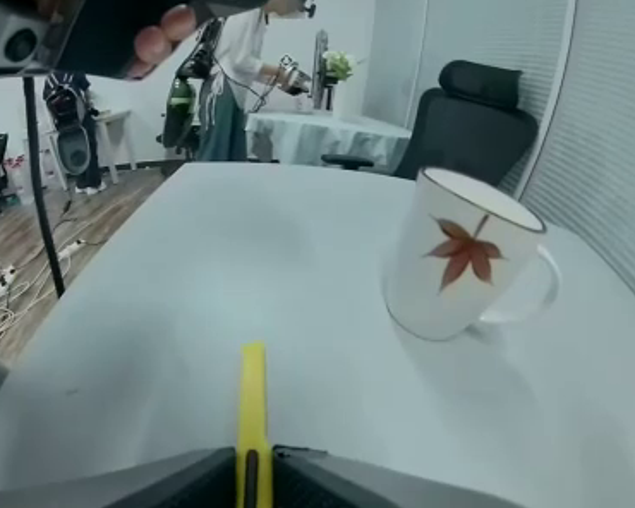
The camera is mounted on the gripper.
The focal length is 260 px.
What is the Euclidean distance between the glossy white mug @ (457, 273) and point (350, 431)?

Looks like 97 millimeters.

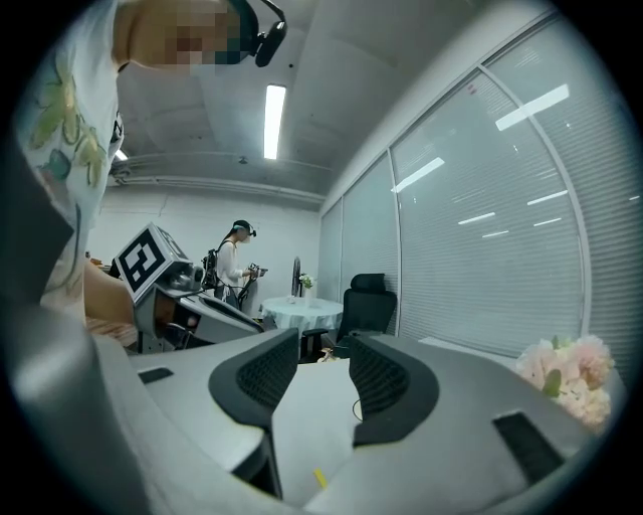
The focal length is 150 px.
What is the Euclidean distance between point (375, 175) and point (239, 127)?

Looks like 2734 millimeters.

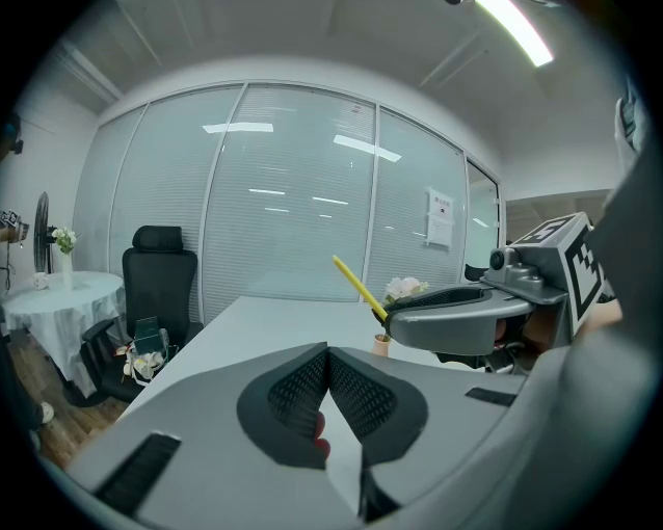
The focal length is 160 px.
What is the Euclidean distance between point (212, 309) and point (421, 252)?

Looks like 1621 millimeters.

